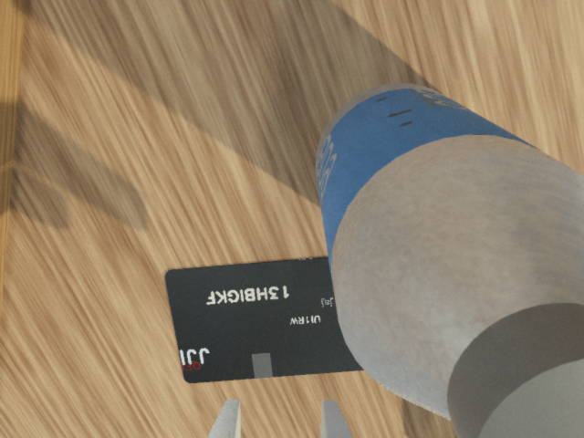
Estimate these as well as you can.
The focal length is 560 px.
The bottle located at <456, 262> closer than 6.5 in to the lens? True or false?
True
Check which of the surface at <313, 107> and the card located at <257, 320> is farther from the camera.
The card located at <257, 320>
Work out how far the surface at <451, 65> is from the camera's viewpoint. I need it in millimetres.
About 193 mm
